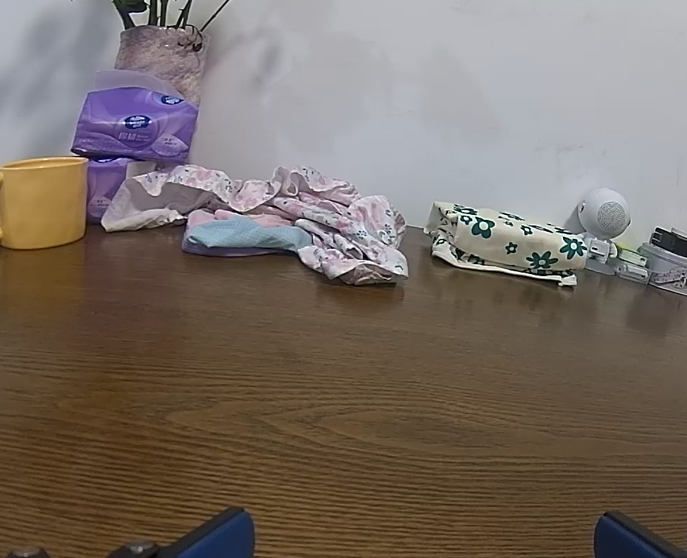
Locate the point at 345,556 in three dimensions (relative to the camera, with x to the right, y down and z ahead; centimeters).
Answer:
(-0.1, 8.7, 15.0)

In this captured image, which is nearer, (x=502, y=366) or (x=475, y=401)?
(x=475, y=401)

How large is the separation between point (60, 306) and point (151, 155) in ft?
0.906

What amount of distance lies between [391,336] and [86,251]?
0.291 m

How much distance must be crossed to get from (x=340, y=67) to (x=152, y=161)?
323 mm

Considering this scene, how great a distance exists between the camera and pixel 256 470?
18.7 centimetres

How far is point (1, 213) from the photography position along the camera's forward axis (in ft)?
1.390

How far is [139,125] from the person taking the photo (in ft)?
1.715

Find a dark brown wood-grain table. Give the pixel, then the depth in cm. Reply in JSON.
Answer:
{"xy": [426, 416], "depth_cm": 24.4}

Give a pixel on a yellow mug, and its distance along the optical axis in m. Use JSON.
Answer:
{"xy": [34, 202], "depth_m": 0.422}

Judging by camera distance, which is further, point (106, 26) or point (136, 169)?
point (106, 26)

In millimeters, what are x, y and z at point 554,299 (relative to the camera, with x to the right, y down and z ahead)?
(215, 16, 510)

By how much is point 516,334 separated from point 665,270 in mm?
540

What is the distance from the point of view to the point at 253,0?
70.3 cm

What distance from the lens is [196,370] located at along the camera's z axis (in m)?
0.256

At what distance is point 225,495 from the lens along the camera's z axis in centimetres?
17.0

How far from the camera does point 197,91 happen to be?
669 millimetres

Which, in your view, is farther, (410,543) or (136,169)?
(136,169)

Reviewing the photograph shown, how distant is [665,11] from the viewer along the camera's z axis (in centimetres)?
70.2
